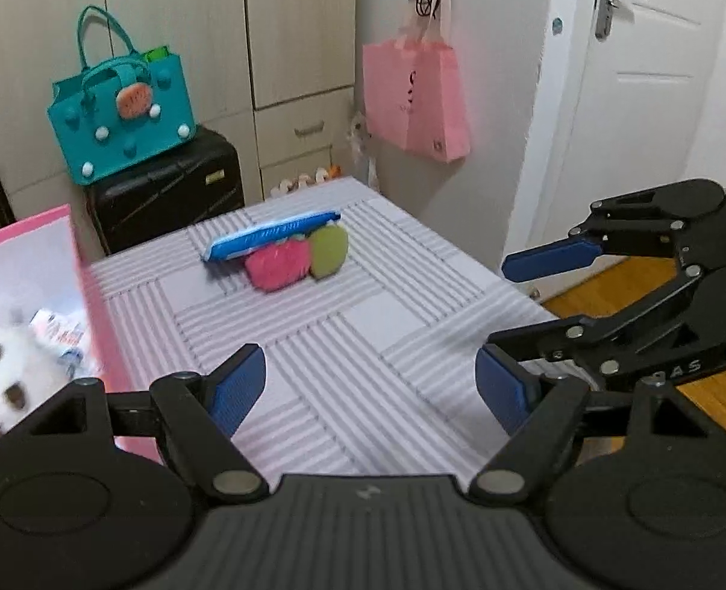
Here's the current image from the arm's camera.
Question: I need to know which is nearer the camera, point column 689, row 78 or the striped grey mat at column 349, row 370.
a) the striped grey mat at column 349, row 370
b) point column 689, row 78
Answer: a

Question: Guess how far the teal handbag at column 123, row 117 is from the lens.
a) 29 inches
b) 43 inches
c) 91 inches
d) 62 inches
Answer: a

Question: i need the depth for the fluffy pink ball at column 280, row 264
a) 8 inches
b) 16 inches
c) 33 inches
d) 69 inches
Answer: b

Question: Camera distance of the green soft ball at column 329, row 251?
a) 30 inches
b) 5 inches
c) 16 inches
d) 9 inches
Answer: c

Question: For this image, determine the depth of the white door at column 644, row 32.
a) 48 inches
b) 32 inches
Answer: b

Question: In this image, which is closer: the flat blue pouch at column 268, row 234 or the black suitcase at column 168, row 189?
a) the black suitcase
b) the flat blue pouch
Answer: b

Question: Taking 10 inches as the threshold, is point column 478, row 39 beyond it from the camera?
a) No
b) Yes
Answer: b

